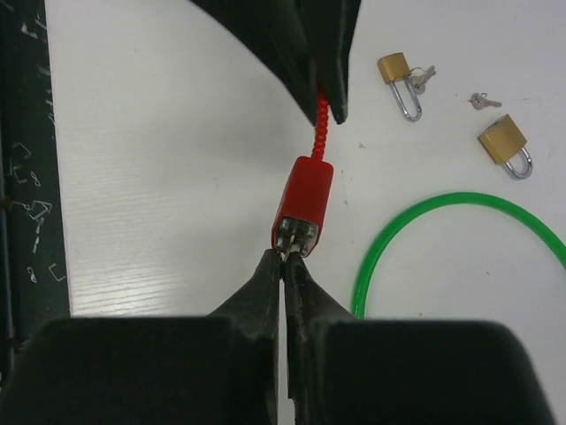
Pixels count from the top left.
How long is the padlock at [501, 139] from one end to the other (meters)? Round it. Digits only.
0.07
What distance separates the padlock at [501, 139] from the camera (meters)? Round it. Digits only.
0.38
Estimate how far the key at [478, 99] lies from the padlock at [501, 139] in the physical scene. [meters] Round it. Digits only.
0.06
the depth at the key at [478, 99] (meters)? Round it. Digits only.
0.40
